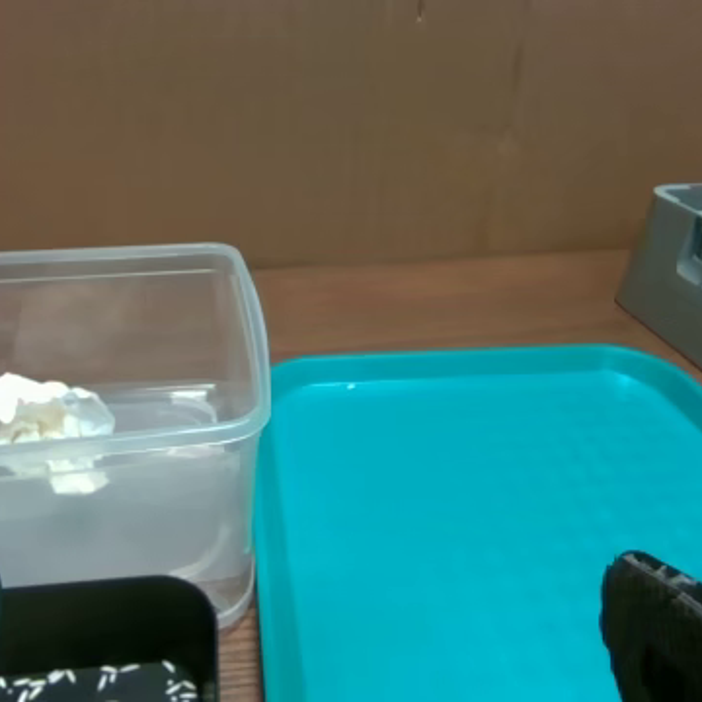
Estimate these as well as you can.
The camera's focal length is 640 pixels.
Q: distance left right from fingers to the teal tray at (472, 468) in centimetres? Leave out the unit. Positive means right.
A: 9.8
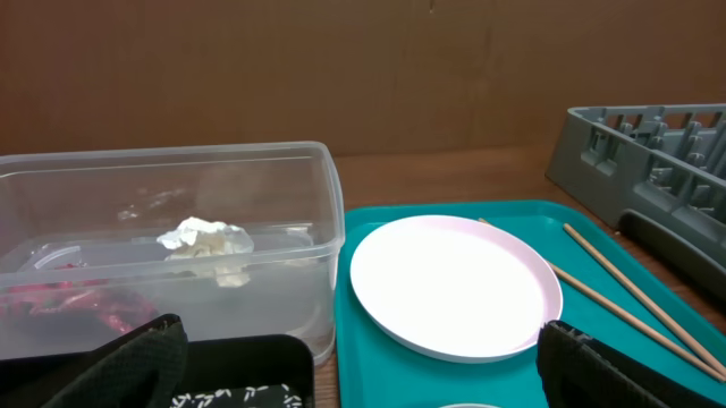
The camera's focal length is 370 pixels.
Q: distance left right from fingers to the teal tray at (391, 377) in centimetres? Leave out the unit. Positive means right.
A: 2.1
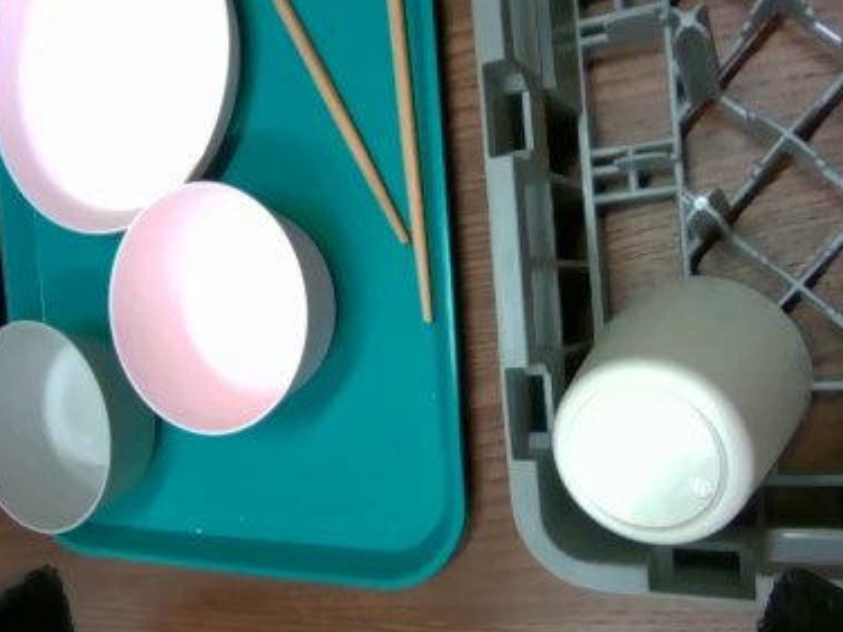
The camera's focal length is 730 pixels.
Q: distance left right from fingers to the bowl at (223, 290) in centimetres? Leave out the unit. Use signs: + is right.
A: -10.3
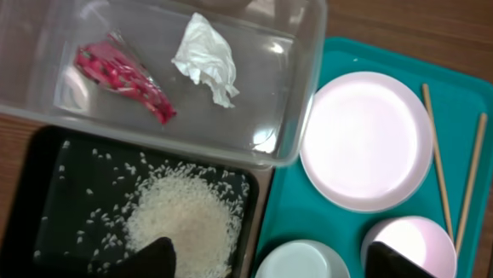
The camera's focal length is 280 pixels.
Q: distance left right from fingers to the bowl at (301, 275) in centimetres? Leave out the unit. Positive means right.
A: 4.1
